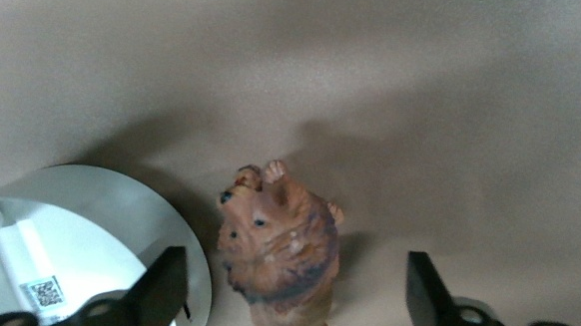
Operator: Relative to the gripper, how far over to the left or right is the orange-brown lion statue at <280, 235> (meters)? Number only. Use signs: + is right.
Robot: -0.001
